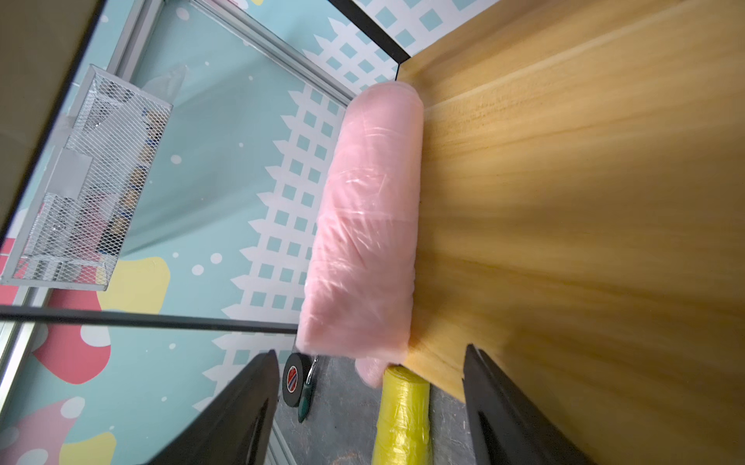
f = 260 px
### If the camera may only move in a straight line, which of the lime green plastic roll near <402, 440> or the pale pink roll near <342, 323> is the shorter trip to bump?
the pale pink roll

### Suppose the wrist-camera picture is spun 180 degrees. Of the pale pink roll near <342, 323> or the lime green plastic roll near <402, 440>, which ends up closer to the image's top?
the lime green plastic roll

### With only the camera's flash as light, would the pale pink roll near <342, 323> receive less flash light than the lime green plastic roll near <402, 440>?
no

